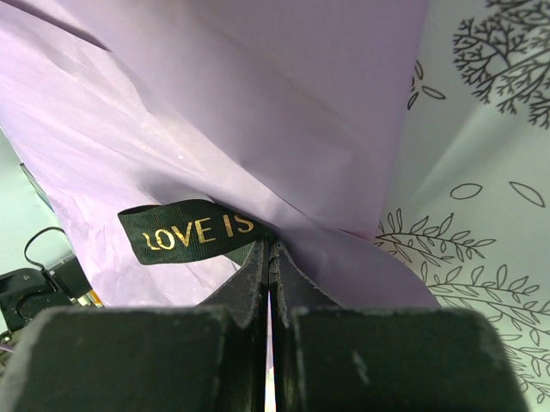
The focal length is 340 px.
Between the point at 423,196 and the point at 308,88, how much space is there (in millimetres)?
43

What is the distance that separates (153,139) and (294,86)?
71mm

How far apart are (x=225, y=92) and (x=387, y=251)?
7.2cm

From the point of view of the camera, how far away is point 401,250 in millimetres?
104

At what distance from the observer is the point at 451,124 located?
0.074m

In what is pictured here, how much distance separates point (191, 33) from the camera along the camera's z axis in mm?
97

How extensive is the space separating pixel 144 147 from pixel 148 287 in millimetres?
128

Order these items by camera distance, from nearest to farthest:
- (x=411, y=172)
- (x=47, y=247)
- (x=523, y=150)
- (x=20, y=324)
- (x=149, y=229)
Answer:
(x=523, y=150), (x=411, y=172), (x=149, y=229), (x=20, y=324), (x=47, y=247)

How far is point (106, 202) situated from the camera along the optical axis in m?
0.196

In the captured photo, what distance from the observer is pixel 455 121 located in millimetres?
74

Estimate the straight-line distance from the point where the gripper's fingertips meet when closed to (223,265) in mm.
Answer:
35

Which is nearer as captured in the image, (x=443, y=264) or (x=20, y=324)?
(x=443, y=264)

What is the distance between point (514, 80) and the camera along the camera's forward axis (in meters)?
0.062

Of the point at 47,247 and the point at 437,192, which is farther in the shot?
the point at 47,247

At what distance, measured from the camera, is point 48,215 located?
0.792 metres

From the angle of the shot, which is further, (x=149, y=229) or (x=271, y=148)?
(x=149, y=229)

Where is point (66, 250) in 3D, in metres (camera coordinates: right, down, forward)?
(-0.533, 0.111, 0.859)

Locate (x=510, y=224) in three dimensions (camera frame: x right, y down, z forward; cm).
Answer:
(5.5, 0.4, 7.7)

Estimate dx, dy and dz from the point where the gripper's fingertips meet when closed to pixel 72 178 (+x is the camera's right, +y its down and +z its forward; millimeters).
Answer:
(-116, -35, 46)

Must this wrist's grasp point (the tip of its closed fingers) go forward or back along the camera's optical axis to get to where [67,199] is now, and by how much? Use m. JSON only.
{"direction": "forward", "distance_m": 0.071}

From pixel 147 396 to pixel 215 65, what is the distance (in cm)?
9.3

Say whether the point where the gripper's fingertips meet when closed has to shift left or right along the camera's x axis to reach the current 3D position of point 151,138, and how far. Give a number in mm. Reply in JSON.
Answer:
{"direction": "left", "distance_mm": 48}

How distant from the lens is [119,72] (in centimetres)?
12.7

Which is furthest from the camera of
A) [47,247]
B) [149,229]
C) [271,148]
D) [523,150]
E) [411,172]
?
[47,247]

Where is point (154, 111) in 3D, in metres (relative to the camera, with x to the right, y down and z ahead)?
(-0.047, -0.038, 0.131)

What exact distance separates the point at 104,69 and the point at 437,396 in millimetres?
146

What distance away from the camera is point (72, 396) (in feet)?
0.094
